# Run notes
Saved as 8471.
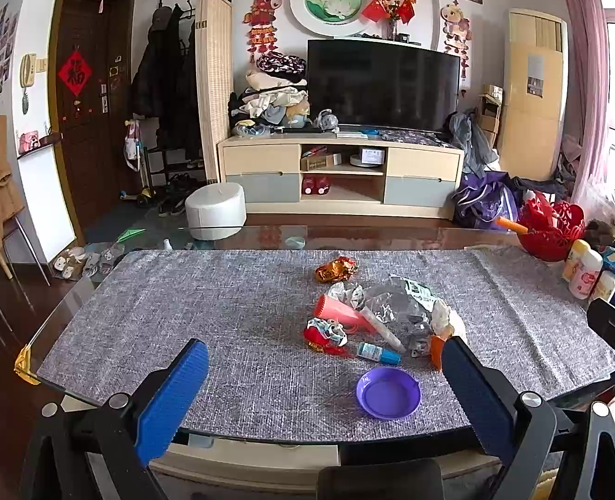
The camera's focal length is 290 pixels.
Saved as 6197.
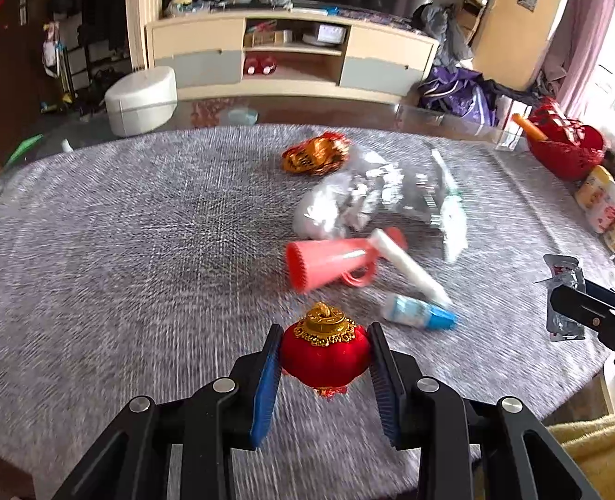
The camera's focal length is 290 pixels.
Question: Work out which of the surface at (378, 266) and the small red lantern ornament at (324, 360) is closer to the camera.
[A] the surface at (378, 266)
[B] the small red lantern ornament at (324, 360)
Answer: [B]

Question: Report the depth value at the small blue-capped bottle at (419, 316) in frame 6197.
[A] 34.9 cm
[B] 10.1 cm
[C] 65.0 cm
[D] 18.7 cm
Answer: [D]

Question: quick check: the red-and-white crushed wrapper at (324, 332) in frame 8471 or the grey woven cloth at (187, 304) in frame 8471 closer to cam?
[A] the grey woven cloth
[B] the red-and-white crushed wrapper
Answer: [B]

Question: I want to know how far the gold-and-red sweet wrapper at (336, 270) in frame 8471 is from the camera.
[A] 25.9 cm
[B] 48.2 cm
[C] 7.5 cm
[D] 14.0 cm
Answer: [B]

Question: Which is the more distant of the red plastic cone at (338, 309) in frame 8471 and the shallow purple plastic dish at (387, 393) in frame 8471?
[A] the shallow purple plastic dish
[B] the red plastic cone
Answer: [B]

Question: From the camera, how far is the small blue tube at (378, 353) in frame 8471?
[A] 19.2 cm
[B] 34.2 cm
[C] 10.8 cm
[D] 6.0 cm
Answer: [B]

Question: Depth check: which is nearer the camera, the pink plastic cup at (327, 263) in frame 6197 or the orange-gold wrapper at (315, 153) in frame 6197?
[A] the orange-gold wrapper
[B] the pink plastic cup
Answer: [B]

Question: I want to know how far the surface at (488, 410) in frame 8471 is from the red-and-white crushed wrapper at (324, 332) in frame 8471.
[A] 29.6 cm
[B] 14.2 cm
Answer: [A]

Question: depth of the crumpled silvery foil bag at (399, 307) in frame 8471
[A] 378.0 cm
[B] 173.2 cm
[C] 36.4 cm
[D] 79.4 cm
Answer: [C]

